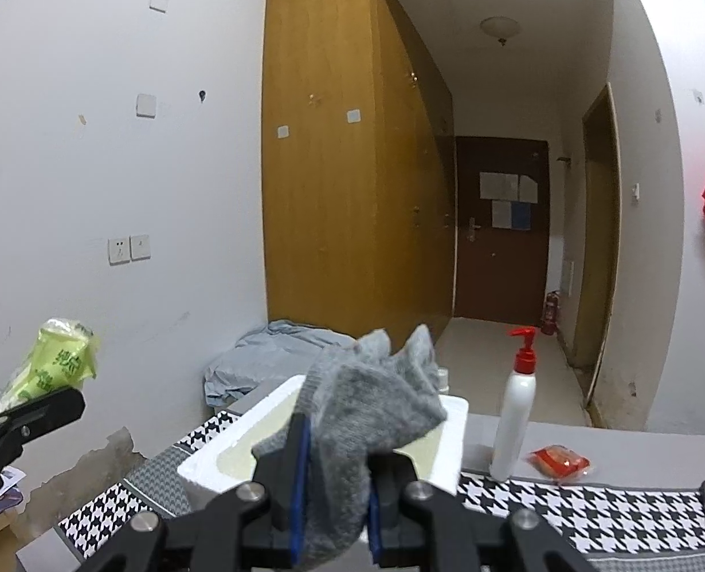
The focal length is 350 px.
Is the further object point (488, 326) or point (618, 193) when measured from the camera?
point (488, 326)

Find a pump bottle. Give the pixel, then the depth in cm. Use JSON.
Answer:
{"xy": [515, 412], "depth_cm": 36.0}

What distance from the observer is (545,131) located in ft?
10.320

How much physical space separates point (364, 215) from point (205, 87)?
901mm

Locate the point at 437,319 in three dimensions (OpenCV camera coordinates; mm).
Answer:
(745, 281, 3027)

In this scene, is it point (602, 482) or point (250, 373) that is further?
point (250, 373)

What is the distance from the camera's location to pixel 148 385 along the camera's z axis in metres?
1.093

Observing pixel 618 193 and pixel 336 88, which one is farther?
pixel 618 193

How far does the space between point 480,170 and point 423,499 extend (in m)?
3.974

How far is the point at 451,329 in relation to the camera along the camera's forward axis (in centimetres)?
345.9

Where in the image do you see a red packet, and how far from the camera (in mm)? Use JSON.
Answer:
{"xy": [559, 461], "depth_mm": 369}

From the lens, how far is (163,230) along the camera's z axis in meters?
1.150

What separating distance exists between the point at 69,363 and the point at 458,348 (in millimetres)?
3055

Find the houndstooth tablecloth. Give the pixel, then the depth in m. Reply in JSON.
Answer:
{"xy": [590, 511], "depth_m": 0.291}

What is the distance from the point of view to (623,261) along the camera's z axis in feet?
5.039

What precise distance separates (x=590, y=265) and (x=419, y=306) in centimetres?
144.1

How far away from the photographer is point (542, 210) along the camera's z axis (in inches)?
131.39

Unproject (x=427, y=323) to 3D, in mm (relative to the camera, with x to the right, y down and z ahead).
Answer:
(577, 276, 2635)

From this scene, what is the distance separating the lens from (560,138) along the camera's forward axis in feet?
10.137

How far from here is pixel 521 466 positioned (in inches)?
15.69
